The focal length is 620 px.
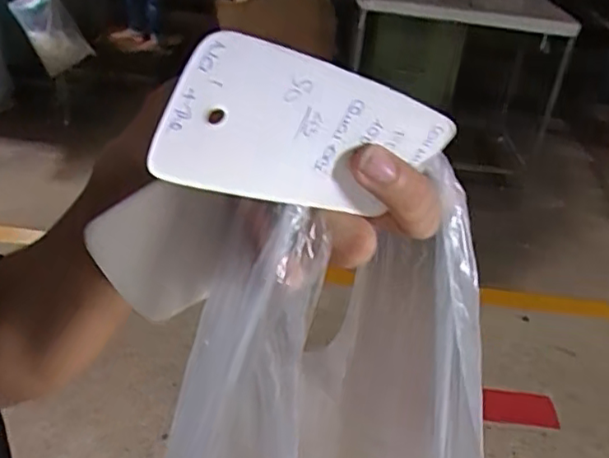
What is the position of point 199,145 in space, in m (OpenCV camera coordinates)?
(-0.032, -0.025, 0.188)

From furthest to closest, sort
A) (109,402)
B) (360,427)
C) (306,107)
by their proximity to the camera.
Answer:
1. (109,402)
2. (360,427)
3. (306,107)

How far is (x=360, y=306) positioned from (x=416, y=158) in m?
0.134

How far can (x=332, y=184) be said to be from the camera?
225 mm

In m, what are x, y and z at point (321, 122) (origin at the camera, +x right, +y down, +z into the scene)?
(0.005, -0.034, 0.200)

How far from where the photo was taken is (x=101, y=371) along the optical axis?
5.431ft

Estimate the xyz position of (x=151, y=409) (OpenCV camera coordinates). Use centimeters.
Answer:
(-42.4, 49.8, 170.3)

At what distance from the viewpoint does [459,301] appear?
0.249 metres

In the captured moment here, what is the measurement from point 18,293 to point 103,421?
142.7 centimetres

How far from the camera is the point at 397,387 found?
1.221 feet

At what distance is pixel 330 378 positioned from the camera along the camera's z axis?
0.397 meters

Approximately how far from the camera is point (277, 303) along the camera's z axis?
9.60 inches

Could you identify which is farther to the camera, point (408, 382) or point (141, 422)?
point (141, 422)

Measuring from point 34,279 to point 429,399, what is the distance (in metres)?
0.238

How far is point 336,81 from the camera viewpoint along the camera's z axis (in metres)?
0.188

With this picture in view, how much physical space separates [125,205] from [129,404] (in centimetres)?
156.7

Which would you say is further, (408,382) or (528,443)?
(528,443)

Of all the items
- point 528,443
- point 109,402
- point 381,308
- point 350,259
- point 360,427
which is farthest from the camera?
point 528,443

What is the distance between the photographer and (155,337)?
1.721 meters

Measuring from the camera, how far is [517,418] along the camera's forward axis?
209.9 centimetres

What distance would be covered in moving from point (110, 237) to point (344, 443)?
25.2 cm

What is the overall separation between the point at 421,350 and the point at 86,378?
1.460 metres

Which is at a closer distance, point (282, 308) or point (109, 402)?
point (282, 308)
